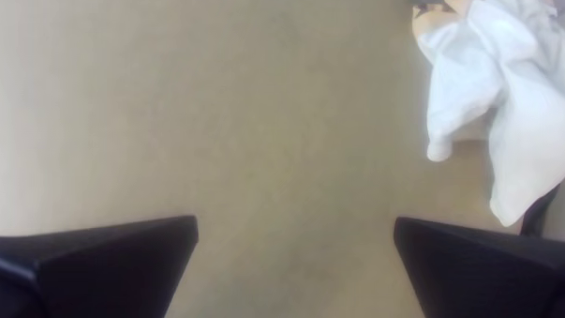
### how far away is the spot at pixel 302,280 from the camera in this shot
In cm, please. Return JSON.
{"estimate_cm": 21.4}

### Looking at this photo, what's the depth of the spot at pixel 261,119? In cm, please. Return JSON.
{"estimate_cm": 21.5}

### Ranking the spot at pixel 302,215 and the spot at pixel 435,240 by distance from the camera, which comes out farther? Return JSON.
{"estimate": "spot at pixel 302,215"}

